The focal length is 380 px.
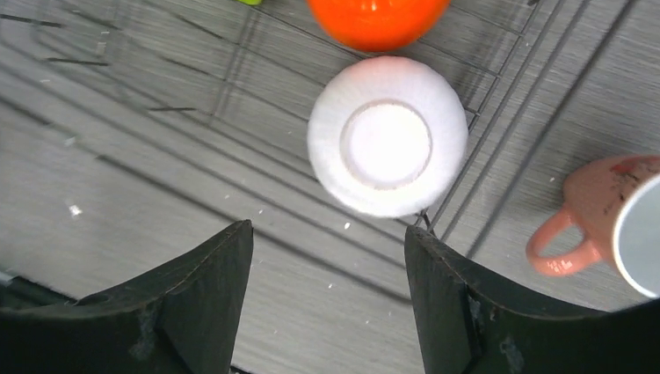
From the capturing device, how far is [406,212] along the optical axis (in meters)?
0.262

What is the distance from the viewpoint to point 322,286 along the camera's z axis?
359 millimetres

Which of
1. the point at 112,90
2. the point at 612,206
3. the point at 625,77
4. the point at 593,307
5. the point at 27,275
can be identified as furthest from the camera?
the point at 27,275

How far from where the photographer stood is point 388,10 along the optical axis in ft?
0.765

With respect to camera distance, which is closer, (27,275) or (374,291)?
(374,291)

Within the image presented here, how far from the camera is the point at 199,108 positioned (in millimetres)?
339

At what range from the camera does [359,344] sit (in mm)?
366

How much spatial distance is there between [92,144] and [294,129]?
0.660 ft

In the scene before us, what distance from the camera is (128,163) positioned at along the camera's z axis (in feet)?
1.190

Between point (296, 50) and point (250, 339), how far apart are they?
0.923 feet

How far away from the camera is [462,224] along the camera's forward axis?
324 mm

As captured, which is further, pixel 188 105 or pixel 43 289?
pixel 43 289

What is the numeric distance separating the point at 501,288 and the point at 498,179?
25.1 cm

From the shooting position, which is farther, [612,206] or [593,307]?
[593,307]

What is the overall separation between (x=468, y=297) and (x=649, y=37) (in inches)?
12.16

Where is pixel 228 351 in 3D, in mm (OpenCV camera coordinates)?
(-32, 52, 120)

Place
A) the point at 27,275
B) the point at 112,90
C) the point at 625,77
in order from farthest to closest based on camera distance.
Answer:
the point at 27,275
the point at 112,90
the point at 625,77

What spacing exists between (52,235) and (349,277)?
0.313 metres

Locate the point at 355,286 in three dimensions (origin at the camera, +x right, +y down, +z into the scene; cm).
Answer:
(2.4, 9.2, 35.3)

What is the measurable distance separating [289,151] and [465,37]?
169 millimetres

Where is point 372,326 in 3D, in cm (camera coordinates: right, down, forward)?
(4.0, 13.2, 36.0)

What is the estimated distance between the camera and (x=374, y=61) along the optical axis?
25.4cm

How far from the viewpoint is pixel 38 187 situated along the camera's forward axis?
385 mm
